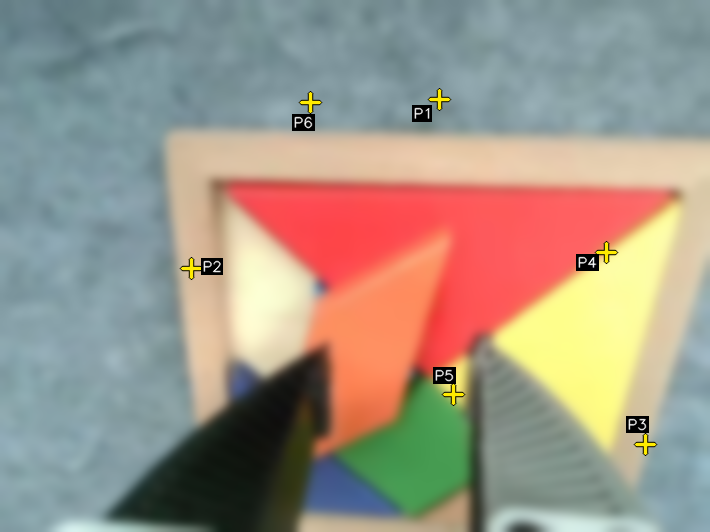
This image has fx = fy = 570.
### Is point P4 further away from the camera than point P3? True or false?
false

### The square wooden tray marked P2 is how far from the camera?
13.3 cm

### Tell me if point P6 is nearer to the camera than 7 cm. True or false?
false

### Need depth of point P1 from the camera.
12.4 cm

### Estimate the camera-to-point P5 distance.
14.3 cm

